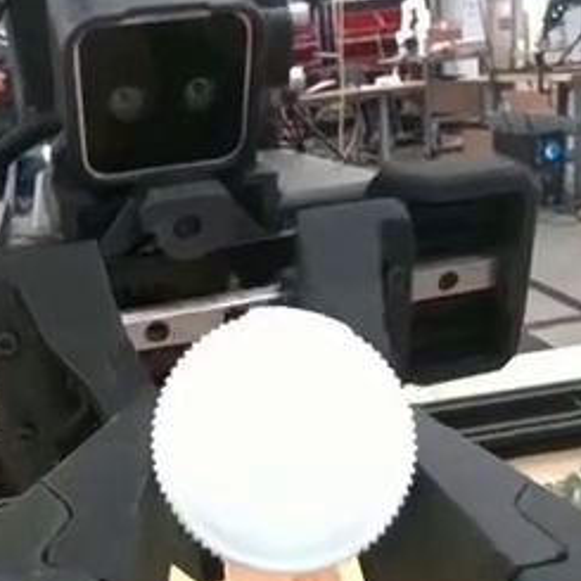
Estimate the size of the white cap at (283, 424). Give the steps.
Real size: about 2.7 cm
Edges: (283, 309), (283, 572)
Size in the image = 572 - 309 = 263 px
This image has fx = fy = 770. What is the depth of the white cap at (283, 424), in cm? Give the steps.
Distance from the camera = focal length * real size / size in the image = 770 * 2.7 / 263 = 7.9 cm
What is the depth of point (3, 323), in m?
0.170
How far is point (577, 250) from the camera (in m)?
3.839
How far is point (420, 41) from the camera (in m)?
4.692
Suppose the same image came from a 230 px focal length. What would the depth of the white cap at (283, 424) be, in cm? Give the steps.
Distance from the camera = focal length * real size / size in the image = 230 * 2.7 / 263 = 2.4 cm
